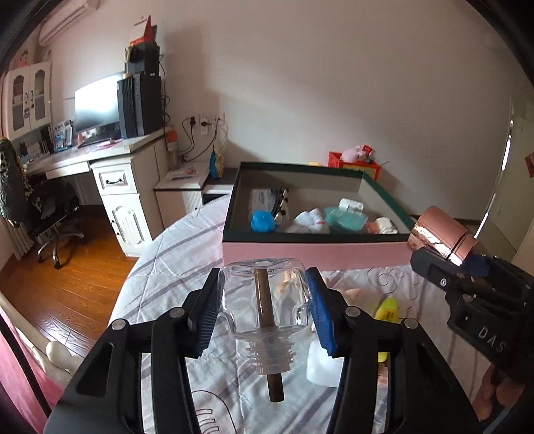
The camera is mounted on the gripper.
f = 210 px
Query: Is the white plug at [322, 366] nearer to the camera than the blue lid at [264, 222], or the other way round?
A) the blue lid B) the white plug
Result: B
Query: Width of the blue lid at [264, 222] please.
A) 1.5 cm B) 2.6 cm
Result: B
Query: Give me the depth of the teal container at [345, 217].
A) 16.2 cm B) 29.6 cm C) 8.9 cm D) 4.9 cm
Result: B
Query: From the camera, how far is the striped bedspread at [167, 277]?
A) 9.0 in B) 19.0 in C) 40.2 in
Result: A
